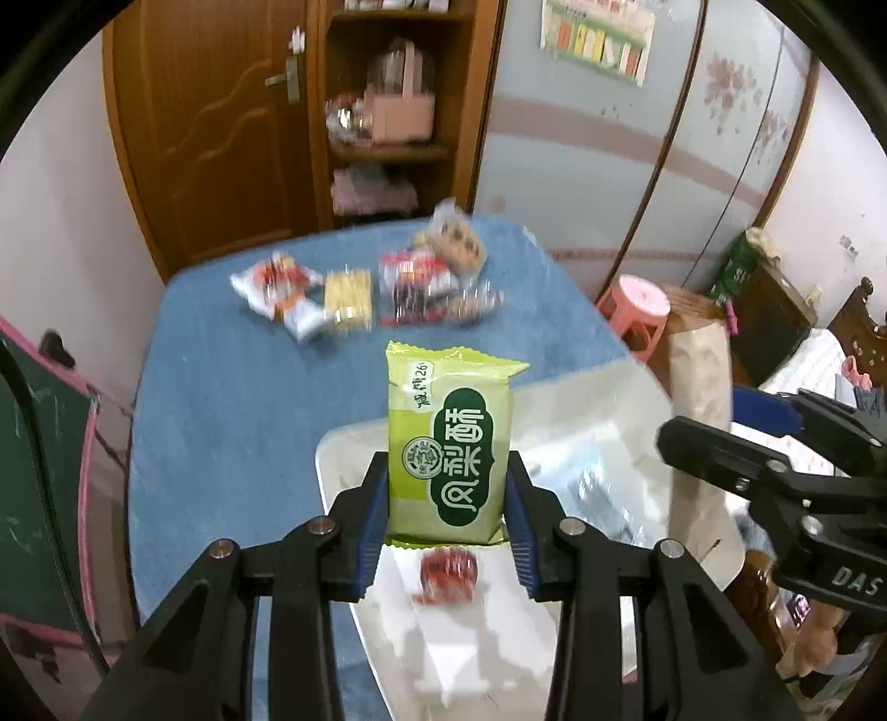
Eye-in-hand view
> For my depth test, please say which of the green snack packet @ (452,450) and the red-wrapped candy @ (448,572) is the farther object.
red-wrapped candy
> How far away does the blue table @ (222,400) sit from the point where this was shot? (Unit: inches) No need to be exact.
13
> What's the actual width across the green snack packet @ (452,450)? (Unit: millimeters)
41
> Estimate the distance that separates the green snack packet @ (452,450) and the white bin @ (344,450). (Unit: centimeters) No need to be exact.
18
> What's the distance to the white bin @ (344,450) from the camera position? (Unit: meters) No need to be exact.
0.27
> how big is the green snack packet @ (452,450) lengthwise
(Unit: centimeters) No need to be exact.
7
